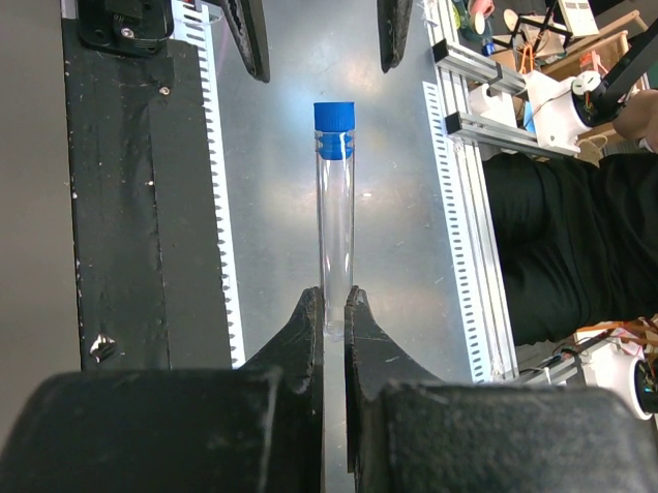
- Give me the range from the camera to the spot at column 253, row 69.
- approx. 0.11 m
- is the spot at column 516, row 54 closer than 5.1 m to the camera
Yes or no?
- yes
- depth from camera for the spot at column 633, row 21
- approx. 2.56 m
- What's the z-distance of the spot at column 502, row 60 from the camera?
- approx. 2.24 m
